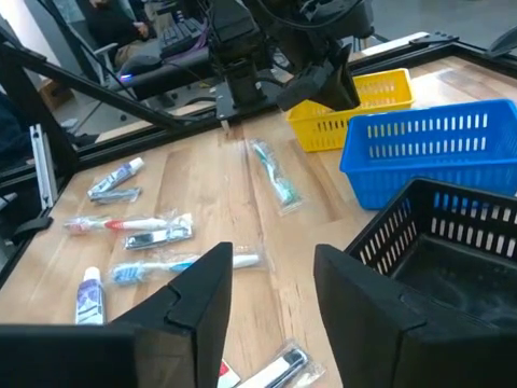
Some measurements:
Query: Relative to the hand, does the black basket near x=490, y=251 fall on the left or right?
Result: Right
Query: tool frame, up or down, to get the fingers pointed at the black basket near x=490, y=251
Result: Down
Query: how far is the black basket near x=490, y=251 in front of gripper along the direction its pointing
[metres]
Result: Approx. 0.135 m
